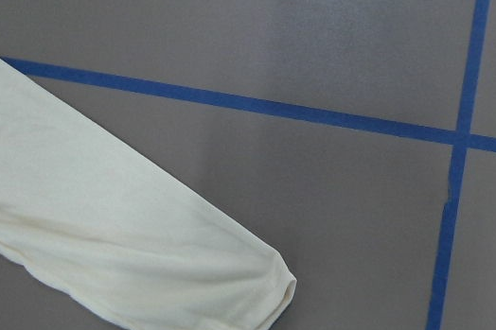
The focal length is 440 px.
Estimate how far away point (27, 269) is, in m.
0.30
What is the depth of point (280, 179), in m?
0.31
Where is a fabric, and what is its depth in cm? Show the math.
Location: (101, 225)
Edge pixels: (56, 289), (144, 158)
Size in the image = sqrt((144 - 56)^2 + (289 - 158)^2) = 158 px
Actual size ≈ 10.9 cm
Distance = focal length * actual size / size in the image = 440 * 10.9 / 158 = 30.4 cm
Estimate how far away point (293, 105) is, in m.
0.31
